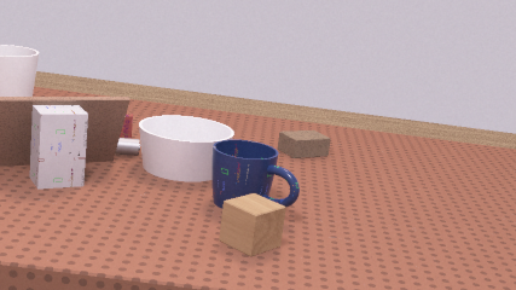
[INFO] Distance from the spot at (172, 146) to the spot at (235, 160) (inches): 4
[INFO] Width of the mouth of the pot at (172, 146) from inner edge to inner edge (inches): 4
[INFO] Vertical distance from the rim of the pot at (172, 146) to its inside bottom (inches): 2
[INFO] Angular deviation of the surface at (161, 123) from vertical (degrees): 10
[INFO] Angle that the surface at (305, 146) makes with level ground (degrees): 89
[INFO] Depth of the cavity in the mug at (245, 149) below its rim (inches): 2
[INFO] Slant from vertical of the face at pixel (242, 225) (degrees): 0
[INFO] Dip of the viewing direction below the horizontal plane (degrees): 16
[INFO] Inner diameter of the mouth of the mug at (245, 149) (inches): 3
